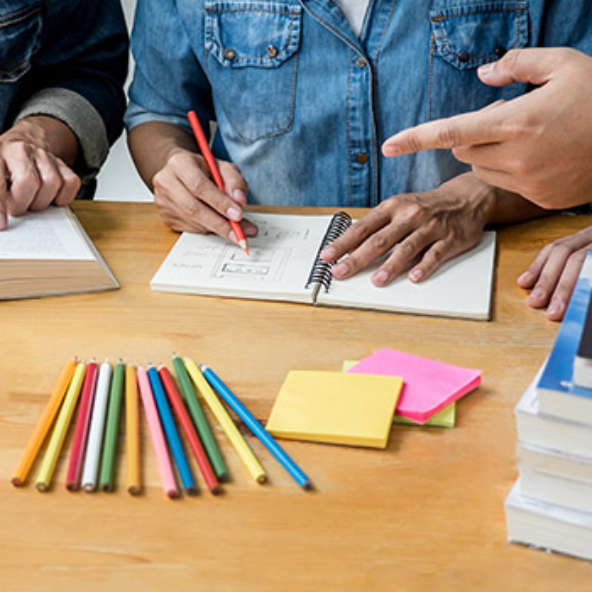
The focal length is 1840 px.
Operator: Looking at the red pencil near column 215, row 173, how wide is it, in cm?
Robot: 0.6 centimetres.
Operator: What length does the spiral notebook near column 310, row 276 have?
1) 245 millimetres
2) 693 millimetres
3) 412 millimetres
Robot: 1
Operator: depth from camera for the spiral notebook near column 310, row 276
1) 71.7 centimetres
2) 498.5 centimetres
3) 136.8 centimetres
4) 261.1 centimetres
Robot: 3
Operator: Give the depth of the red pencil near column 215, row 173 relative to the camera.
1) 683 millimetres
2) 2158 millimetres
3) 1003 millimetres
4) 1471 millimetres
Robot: 4
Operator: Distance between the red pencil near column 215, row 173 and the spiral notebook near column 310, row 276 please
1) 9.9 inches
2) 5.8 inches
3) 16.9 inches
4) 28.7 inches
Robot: 2
